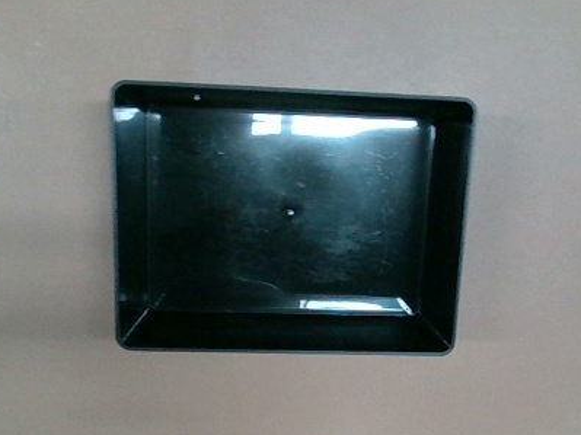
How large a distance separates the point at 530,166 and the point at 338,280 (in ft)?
0.80

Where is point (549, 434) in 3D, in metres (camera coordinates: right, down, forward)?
(0.315, 0.263, 0.651)

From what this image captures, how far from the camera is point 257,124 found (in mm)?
605

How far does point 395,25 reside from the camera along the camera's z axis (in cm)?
59.5

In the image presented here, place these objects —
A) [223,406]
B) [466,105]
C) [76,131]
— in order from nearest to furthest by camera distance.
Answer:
[466,105] < [76,131] < [223,406]

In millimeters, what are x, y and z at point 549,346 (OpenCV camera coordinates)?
(304, 152, 639)

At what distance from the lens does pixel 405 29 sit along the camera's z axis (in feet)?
1.96

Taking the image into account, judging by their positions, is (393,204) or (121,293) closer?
(121,293)

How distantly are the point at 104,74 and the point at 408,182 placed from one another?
338 millimetres

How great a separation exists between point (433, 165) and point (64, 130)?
1.279ft

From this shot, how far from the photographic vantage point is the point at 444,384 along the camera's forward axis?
643mm

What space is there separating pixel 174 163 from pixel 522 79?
380 mm

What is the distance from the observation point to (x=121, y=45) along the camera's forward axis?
594mm

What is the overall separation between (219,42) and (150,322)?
0.30 meters

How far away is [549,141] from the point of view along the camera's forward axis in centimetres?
61.2

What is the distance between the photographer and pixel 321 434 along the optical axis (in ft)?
2.12

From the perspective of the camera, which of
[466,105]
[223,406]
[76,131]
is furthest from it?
[223,406]

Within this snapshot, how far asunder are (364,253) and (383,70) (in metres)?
0.20

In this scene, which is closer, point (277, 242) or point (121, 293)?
point (121, 293)

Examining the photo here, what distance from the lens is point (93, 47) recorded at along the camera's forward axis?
0.59 meters

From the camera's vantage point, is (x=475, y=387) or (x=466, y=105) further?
(x=475, y=387)

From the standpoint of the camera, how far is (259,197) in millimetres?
615

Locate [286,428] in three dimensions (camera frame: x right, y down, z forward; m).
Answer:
(-0.005, 0.249, 0.646)
